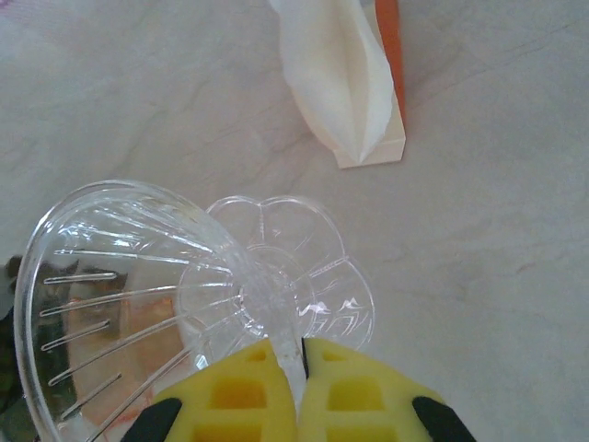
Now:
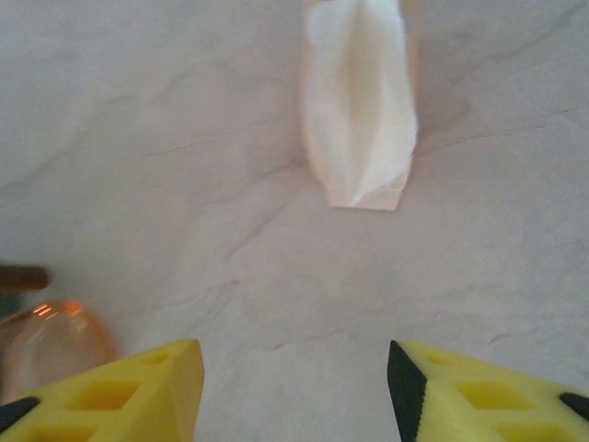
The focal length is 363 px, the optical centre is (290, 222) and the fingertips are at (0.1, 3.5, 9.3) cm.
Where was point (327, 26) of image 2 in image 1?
out of view
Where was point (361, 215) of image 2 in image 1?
[369, 171]
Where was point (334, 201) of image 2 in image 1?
[341, 163]
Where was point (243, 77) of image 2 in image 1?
[252, 72]
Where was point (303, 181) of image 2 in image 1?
[314, 151]
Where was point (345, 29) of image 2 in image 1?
out of view
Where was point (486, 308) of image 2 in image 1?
[506, 240]
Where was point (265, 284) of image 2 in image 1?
[291, 252]
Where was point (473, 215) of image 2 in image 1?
[480, 151]
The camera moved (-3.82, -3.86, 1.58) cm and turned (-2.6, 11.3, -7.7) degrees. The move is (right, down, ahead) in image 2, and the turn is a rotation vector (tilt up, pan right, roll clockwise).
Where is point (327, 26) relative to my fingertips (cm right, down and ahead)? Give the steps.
In image 1: out of view, so can't triangulate
Estimated depth ≈ 16.3 cm
Right of the camera = (x − centre x) × depth / focal length = (327 − 290) × 16.3 / 363 = 1.7 cm
Down from the camera = (y − centre y) × depth / focal length = (26 − 222) × 16.3 / 363 = -8.8 cm
From the fingertips = (right, down, depth) − fingertips = (1.7, -8.8, 16.3) − (0.1, 3.5, 9.3) = (1.6, -12.3, 7.0) cm
Between the fingers? no
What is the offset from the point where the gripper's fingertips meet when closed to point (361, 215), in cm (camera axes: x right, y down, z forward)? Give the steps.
In image 1: (369, 171)
Lens distortion: small
Corrected for the turn = (369, 171) rotated by (2.6, -11.3, 7.7) degrees = (304, 162)
Disparity in x = 304 − 361 = -57 px
Pixels from centre = 304 − 290 = 14 px
Depth = (focal length × move right − pixels from centre × move ahead) / disparity = (363 × (-3.82) − 14 × 1.58) / (-57) = (-1386.66 − 22.12) / (-57) = -1408.78 / (-57) = 24.7 cm
Right of the camera = (x − centre x) × depth / focal length = (361 − 290) × 24.7 / 363 = 4.8 cm
Down from the camera = (y − centre y) × depth / focal length = (215 − 222) × 24.7 / 363 = -0.5 cm
From the fingertips = (right, down, depth) − fingertips = (4.8, -0.5, 24.7) − (0.1, 3.5, 9.3) = (4.7, -4.0, 15.4) cm
Between the fingers? no
